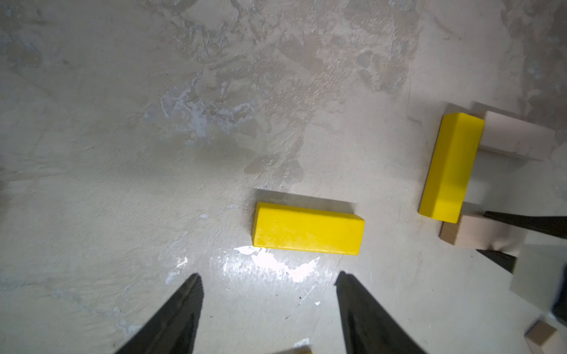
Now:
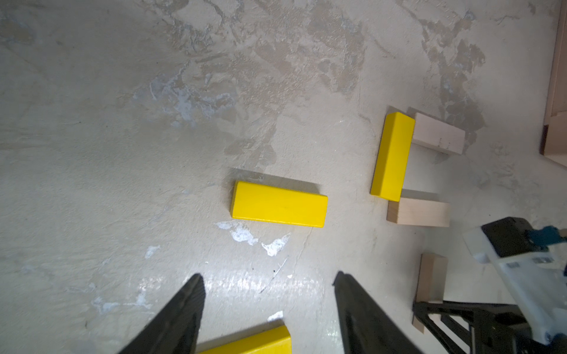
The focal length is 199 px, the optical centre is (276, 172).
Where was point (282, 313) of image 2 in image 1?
[308, 340]
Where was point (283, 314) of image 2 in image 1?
[310, 341]
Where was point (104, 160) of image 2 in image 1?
[119, 186]
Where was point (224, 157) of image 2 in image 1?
[244, 177]
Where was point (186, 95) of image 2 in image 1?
[200, 109]
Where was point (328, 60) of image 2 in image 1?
[369, 51]
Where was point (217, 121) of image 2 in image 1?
[236, 137]
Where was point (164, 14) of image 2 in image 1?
[173, 16]
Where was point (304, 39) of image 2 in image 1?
[340, 27]
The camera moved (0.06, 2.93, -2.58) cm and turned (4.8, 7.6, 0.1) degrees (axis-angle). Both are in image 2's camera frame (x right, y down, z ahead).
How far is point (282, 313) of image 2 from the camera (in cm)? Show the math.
In image 1: (308, 340)
Lens distortion: small, but non-square pixels can throw off triangulation
Estimated depth: about 20.2 cm
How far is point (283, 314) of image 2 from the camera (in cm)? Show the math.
In image 1: (310, 341)
Lens distortion: small, but non-square pixels can throw off triangulation
Estimated depth: about 20.3 cm
